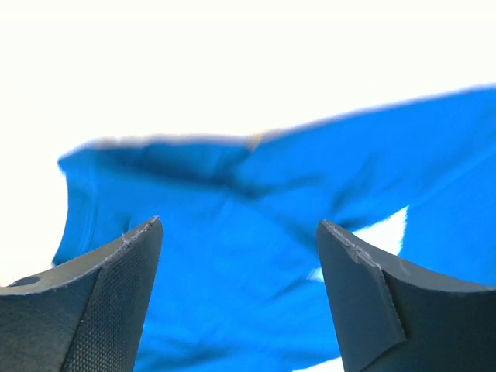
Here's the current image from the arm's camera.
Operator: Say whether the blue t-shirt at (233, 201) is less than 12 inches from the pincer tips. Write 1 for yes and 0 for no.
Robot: 1
